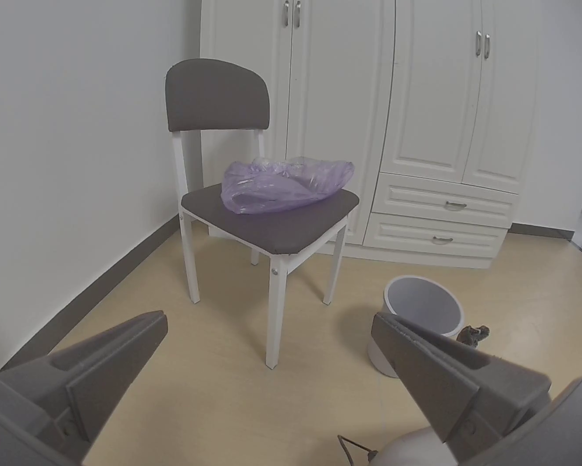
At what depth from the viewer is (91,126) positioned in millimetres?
535

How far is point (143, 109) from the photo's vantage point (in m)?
0.76

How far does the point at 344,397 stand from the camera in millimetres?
553

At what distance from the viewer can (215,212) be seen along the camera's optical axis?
0.48m

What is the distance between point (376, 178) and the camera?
926 millimetres

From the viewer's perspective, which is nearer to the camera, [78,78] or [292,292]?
[78,78]

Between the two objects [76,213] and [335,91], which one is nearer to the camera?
[76,213]

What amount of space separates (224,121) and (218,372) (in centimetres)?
73.2

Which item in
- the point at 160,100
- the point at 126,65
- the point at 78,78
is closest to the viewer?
the point at 78,78

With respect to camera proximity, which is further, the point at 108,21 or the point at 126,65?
the point at 126,65

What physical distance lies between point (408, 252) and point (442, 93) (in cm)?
73.9

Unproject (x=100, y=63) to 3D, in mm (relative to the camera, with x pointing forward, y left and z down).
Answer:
(478, 647, -568)

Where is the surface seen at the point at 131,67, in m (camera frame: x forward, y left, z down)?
(0.615, 0.621, -0.643)

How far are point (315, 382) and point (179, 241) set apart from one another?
94.2cm

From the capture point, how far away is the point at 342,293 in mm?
923

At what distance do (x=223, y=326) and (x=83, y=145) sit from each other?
2.534 ft

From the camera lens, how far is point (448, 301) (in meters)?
0.59

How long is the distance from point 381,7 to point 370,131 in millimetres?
503

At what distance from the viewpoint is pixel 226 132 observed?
90.1cm

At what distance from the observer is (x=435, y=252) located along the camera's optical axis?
106.4cm

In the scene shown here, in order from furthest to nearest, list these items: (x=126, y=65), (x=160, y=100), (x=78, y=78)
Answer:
1. (x=160, y=100)
2. (x=126, y=65)
3. (x=78, y=78)

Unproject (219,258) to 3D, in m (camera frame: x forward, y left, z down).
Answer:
(1.048, 0.334, 0.124)

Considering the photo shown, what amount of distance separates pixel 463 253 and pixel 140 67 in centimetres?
176.0
